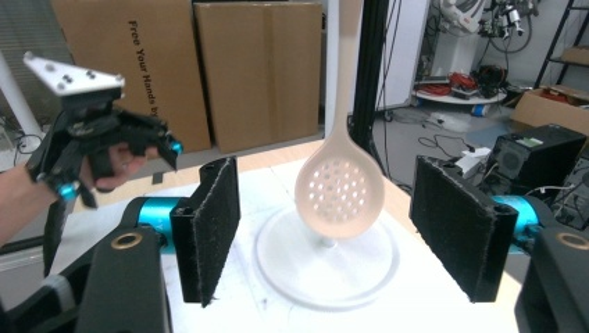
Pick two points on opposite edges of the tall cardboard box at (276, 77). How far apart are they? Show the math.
Real size: about 74.2 cm
Endpoints: (206, 77), (318, 77)
Apparent size = 318 - 206 = 112 px
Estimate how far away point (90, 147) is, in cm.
32.9
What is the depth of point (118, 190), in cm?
59.4
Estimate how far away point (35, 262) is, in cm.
127.1
